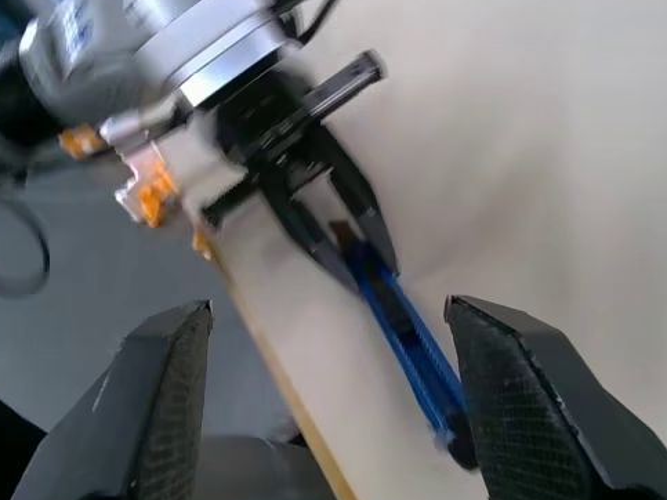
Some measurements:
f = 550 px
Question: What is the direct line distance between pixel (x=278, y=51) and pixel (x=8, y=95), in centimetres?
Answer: 16.6 centimetres.

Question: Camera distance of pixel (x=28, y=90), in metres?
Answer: 0.277 metres.

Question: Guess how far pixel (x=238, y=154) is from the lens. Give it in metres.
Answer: 0.233 metres.

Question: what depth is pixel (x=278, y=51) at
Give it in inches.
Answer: 8.1 inches.

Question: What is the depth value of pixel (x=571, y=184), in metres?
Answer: 0.228 metres.

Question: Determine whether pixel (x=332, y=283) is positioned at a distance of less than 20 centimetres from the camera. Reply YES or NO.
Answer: NO.

